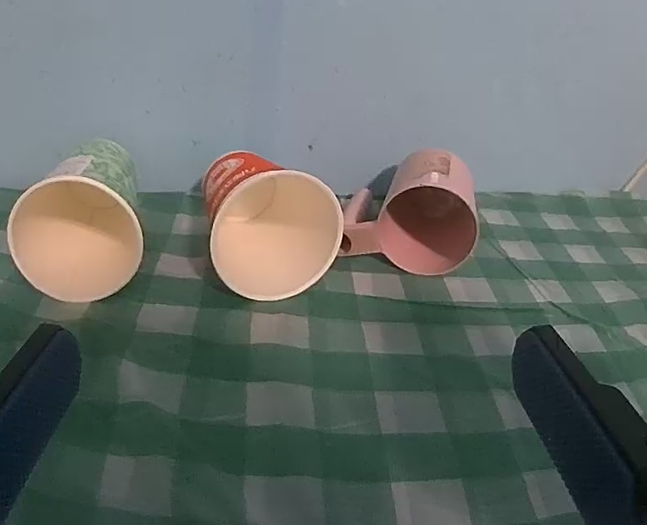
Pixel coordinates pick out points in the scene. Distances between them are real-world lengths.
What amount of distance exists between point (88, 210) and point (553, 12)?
43.2 cm

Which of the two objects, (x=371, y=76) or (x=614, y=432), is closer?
(x=614, y=432)

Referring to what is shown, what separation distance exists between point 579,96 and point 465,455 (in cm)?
38.9

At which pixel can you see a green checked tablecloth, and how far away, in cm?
[298, 452], 24.7 cm

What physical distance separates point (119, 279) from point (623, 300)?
38.6cm

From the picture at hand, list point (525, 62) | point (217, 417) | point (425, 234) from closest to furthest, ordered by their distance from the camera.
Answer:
point (217, 417), point (425, 234), point (525, 62)

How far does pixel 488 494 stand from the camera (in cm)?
23.4

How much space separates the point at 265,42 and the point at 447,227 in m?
0.207

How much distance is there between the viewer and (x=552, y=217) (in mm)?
495

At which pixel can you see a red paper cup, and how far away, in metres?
(272, 223), 0.369 metres

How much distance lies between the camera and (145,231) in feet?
1.286

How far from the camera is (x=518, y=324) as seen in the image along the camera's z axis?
35.1 centimetres

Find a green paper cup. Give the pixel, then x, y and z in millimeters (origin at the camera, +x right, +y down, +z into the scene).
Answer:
[77, 228], at (-169, -19, 331)

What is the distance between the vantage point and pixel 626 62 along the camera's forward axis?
453 mm

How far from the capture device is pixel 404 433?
26.4 cm

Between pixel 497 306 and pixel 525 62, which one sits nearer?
pixel 497 306

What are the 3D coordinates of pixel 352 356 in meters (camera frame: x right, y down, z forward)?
(0.018, 0.057, 0.311)

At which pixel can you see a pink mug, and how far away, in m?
[429, 223], 0.406 m

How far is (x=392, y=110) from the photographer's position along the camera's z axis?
444mm

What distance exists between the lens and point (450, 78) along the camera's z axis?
43.6 cm

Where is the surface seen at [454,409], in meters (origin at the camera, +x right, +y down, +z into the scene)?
(0.074, 0.085, 0.282)
